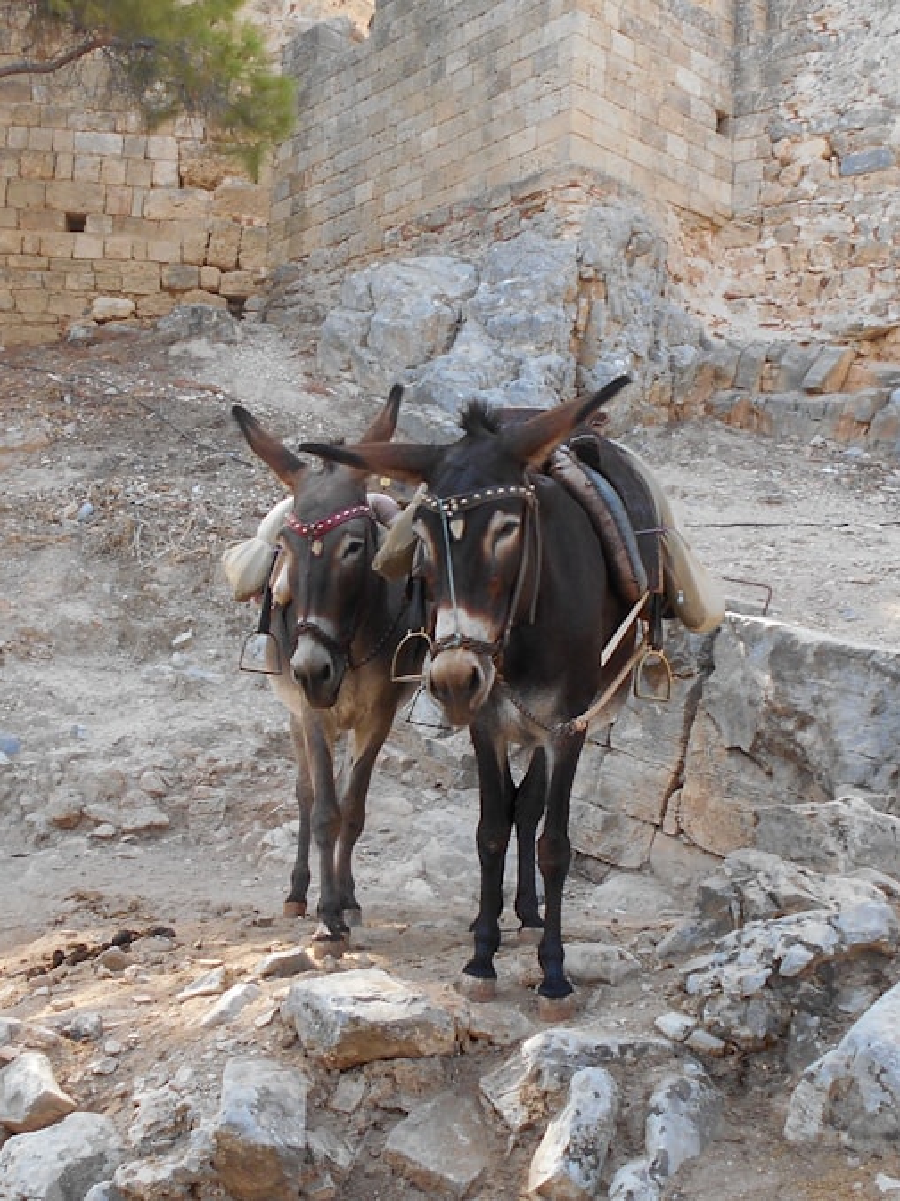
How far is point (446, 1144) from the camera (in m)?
3.578
